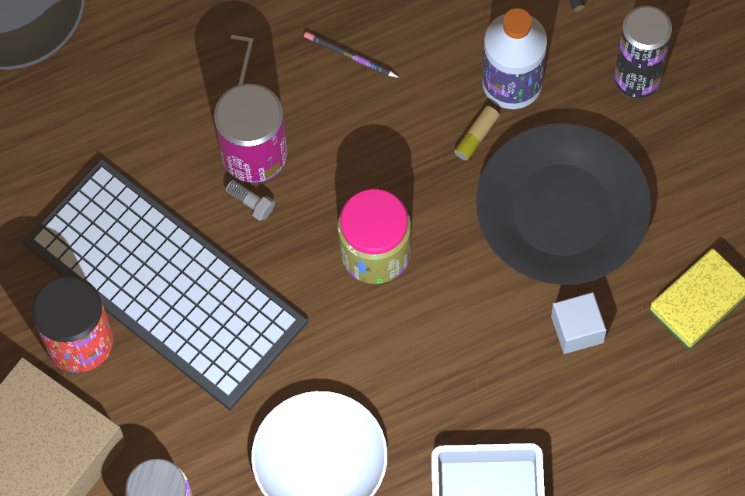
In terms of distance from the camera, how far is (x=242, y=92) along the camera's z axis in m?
2.687

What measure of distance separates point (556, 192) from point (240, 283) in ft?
1.194

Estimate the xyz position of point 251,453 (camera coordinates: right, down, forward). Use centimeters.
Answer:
(-12.9, 22.0, 265.5)

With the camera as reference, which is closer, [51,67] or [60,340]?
[60,340]

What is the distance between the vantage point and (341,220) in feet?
8.673

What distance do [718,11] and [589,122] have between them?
0.203 metres

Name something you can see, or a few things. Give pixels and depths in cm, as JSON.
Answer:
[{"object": "pen", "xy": [349, 54], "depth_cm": 281.5}, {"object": "jar", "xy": [374, 235], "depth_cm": 263.5}]

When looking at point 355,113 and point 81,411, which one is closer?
point 81,411

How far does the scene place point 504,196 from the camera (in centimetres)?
274.8

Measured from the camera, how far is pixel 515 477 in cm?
263.8

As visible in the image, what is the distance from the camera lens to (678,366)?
2682 millimetres

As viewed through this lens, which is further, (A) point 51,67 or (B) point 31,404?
(A) point 51,67

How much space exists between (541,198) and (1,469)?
0.659 m

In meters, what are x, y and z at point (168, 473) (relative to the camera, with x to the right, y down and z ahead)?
(-0.209, 0.231, 2.543)

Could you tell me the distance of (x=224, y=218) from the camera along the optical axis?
275.3 centimetres

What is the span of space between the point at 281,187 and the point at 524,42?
31.8 cm

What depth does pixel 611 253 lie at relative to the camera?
8.909 ft

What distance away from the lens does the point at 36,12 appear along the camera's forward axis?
9.333 ft
